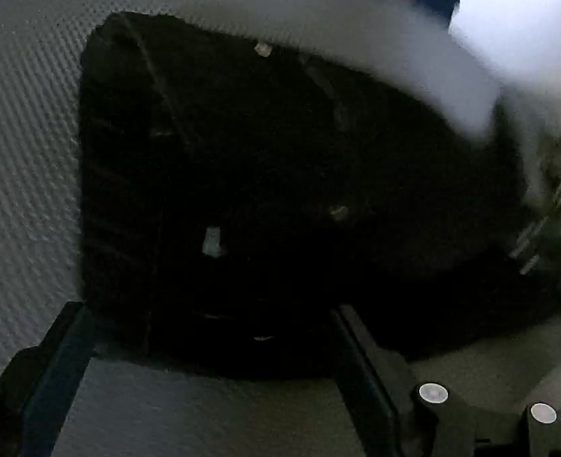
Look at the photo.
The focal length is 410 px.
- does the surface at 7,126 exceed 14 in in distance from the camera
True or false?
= False
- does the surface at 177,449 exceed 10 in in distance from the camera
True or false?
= False
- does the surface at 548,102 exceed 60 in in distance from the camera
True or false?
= False
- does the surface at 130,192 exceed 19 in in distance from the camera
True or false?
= False
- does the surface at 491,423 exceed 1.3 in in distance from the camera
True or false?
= True
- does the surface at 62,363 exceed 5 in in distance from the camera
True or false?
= False
